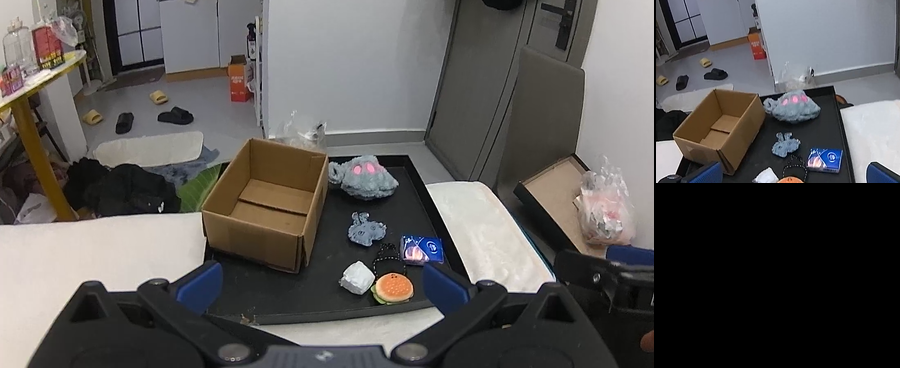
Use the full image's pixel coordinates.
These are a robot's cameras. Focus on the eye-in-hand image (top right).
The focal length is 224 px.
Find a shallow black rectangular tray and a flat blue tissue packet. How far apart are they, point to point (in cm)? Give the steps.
Shallow black rectangular tray: at (845, 152), depth: about 49.6 cm
Flat blue tissue packet: at (825, 160), depth: about 46.8 cm
Gap across the image: about 5.1 cm
Depth gap = 49.6 - 46.8 = 2.8 cm
Straight-line distance = sqrt(gap across the image^2 + depth gap^2) = sqrt(5.1^2 + 2.8^2) = 5.8 cm
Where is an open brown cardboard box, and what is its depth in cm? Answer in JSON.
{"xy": [720, 129], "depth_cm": 61.4}
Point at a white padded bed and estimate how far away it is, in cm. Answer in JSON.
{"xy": [878, 130], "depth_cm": 50.9}
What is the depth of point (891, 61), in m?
1.566
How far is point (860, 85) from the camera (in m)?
1.536
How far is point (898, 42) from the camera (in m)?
1.458
